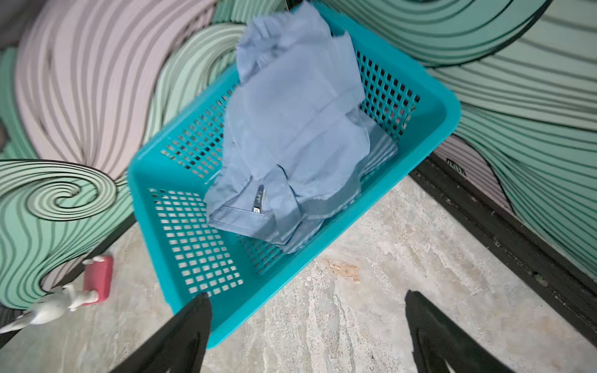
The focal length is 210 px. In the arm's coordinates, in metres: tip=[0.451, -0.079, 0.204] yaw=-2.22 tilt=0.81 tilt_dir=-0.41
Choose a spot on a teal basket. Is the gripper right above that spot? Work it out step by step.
Teal basket: at (231, 266)
Going straight down, the gripper lands at: (340, 271)
Error right in the picture ≈ -0.148 m
Error up in the picture ≈ 0.006 m
Picture right, in the arm's axes = (cos(yaw), sin(yaw)) = (cos(-2.22), sin(-2.22)) = (-0.605, -0.797)
Picture up, in the arm's axes = (-sin(yaw), cos(yaw)) = (0.797, -0.605)
Move = error right · picture right + error up · picture up = -0.148 · (-0.605, -0.797) + 0.006 · (0.797, -0.605) = (0.094, 0.114) m
Target = tip + move = (0.451, -0.079) + (0.094, 0.114) = (0.545, 0.035) m
Distance to move = √(0.094² + 0.114²) = 0.148 m
Lined up (within 0.02 m)? 0.148 ≥ 0.02, so no
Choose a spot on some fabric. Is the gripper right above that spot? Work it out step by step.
Fabric: at (301, 141)
Going straight down, the gripper lands at: (340, 271)
Error right in the picture ≈ -0.031 m
Error up in the picture ≈ 0.141 m
Picture right, in the arm's axes = (cos(yaw), sin(yaw)) = (cos(-2.22), sin(-2.22)) = (-0.605, -0.797)
Picture up, in the arm's axes = (-sin(yaw), cos(yaw)) = (0.797, -0.605)
Move = error right · picture right + error up · picture up = -0.031 · (-0.605, -0.797) + 0.141 · (0.797, -0.605) = (0.131, -0.061) m
Target = tip + move = (0.451, -0.079) + (0.131, -0.061) = (0.582, -0.140) m
Distance to move = √(0.131² + (-0.061)²) = 0.145 m
Lined up (within 0.02 m)? 0.145 ≥ 0.02, so no
